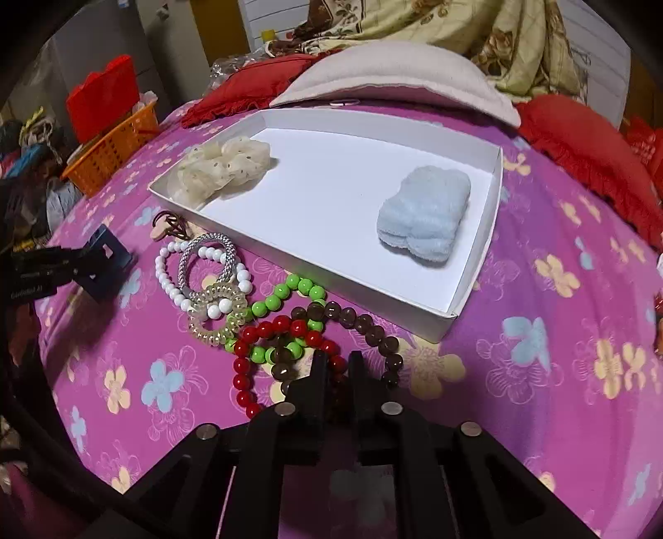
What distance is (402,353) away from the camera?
130 mm

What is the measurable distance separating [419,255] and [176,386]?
174 mm

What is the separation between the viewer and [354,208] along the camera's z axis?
0.630ft

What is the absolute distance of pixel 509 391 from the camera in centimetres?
10.7

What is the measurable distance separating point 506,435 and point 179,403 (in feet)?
0.620

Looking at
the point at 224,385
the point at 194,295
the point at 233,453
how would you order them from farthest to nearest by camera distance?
the point at 194,295 > the point at 224,385 > the point at 233,453

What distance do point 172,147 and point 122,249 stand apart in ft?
1.182

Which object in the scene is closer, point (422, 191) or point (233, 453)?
point (233, 453)

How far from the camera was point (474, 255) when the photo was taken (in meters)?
0.139

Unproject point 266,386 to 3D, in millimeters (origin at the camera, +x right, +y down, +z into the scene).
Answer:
(-37, 50, 130)

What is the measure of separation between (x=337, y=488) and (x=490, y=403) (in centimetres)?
8.9

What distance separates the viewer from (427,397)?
0.379 ft

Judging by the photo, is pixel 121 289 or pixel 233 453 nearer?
pixel 233 453

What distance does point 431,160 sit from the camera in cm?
22.2

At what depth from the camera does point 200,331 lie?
0.138m

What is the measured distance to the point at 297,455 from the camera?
0.064 metres

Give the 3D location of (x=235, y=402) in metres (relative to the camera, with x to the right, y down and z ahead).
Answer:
(-0.054, 0.060, 0.126)

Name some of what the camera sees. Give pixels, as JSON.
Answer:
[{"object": "red bracelet", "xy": [282, 322]}, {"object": "white bracelet", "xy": [174, 292]}, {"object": "green bracelet", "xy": [272, 303]}]
